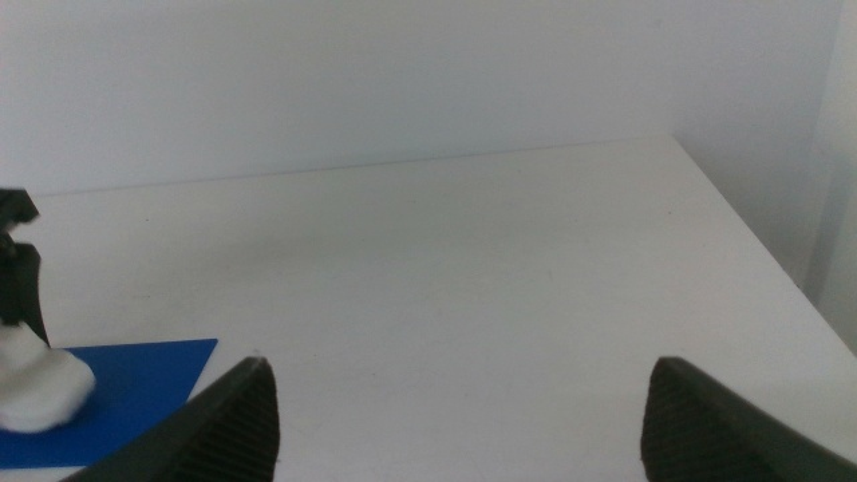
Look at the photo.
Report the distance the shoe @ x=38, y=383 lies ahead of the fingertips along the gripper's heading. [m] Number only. 0.186
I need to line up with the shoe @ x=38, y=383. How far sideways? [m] 0.222 to the left
